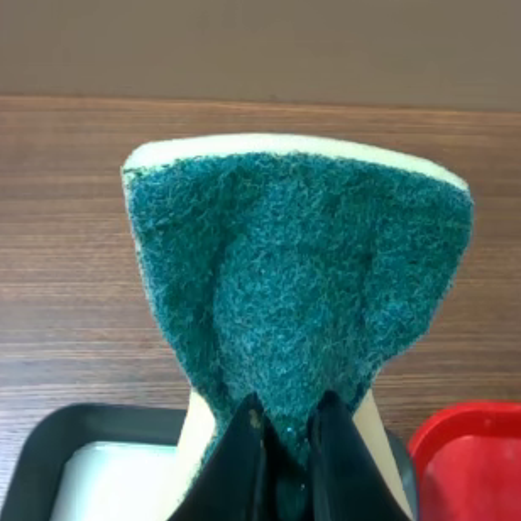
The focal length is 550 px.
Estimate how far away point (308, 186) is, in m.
0.084
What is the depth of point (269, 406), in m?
0.087
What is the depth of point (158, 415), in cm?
27.3
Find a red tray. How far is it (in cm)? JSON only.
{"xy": [484, 444], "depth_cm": 29.8}
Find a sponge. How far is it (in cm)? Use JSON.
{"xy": [303, 232], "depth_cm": 8.5}
